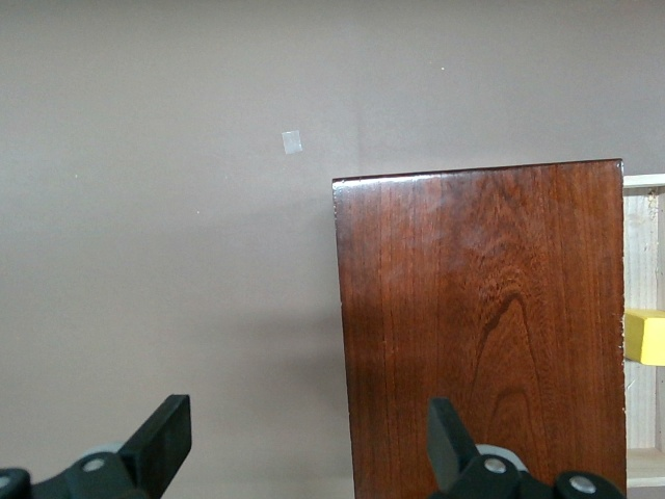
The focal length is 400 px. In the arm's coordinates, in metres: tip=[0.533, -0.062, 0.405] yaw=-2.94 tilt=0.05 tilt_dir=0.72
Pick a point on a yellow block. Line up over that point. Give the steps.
Yellow block: at (645, 324)
Where the gripper would land: (340, 265)
Gap right in the picture: about 0.308 m
Gap up in the picture: about -0.038 m
Picture right, in the arm's axes = (cos(yaw), sin(yaw)) = (cos(-2.94), sin(-2.94)) = (-0.980, -0.200)
Picture up, in the arm's axes = (-sin(yaw), cos(yaw)) = (0.200, -0.980)
Move = gap right * picture right + gap up * picture up = 0.308 * (-0.980, -0.200) + (-0.038) * (0.200, -0.980) = (-0.309, -0.024) m
Goal = tip + move = (0.533, -0.062) + (-0.309, -0.024) = (0.224, -0.086) m
Distance to move = sqrt((-0.309)^2 + (-0.024)^2) = 0.310 m
Lined up already (within 0.02 m)? 0.310 >= 0.02, so no
